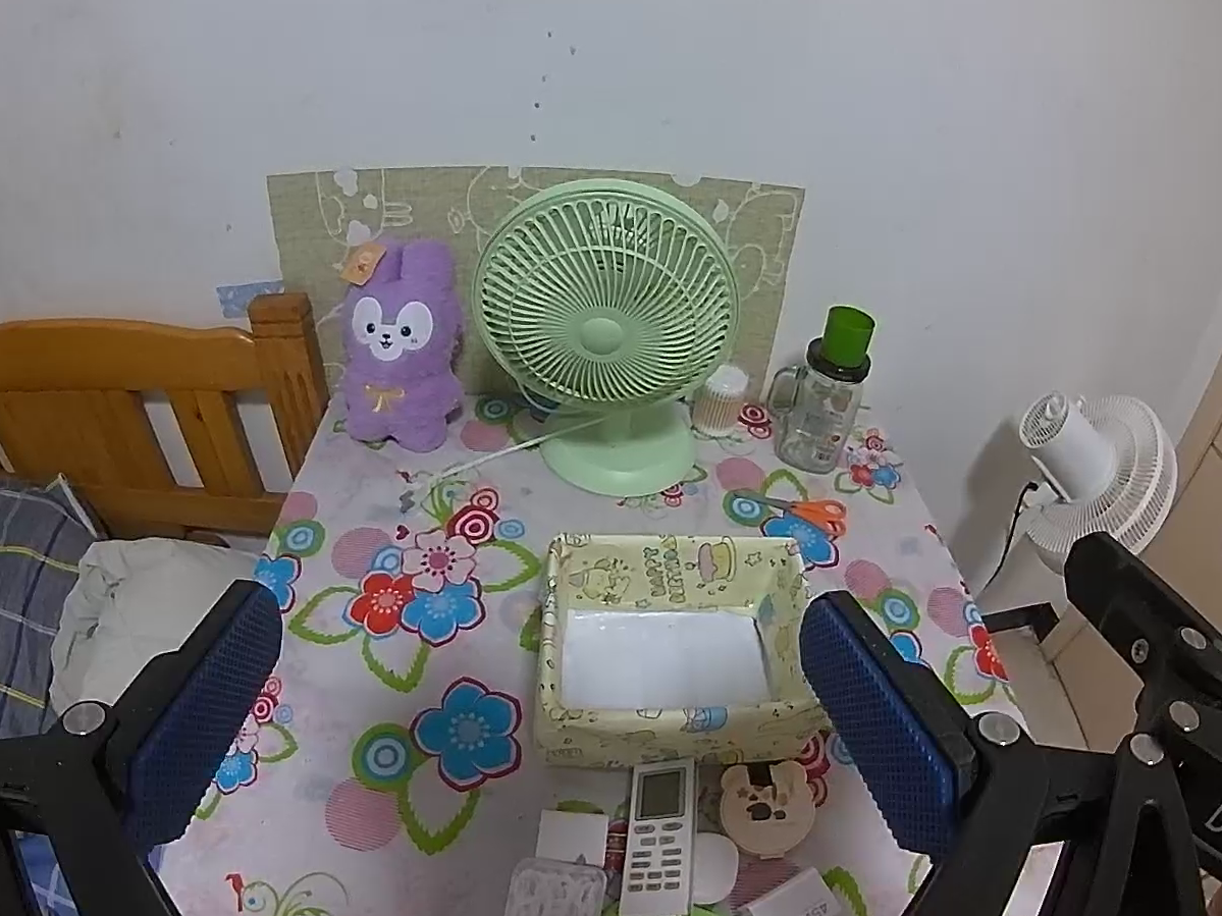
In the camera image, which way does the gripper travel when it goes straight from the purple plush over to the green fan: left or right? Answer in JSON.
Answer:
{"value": "right"}
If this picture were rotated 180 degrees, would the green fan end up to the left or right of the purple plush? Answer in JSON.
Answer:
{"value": "left"}
